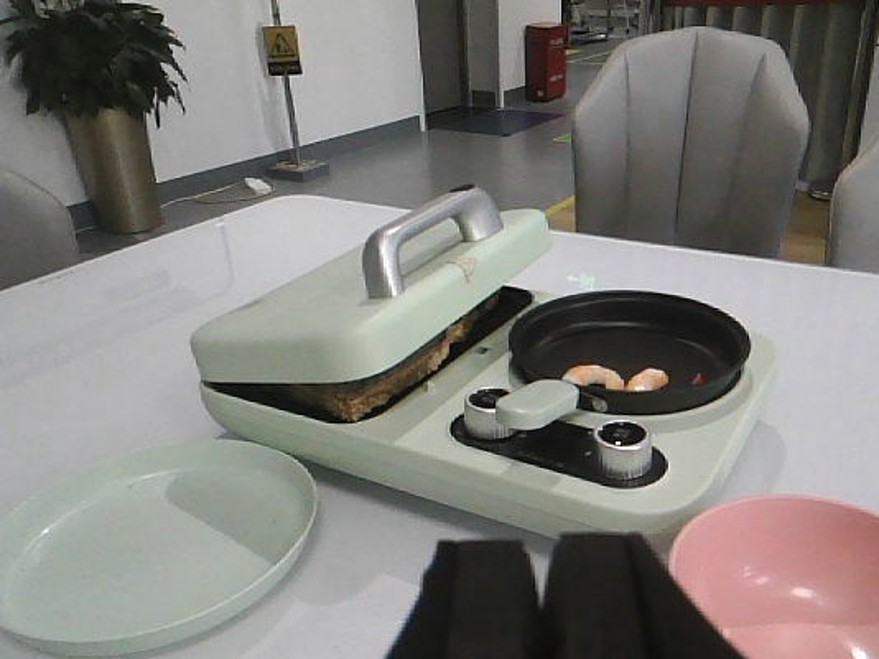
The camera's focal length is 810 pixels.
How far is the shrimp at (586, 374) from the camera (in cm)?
53.5
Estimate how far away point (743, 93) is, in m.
1.676
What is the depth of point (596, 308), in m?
0.616
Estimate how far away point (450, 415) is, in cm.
49.9
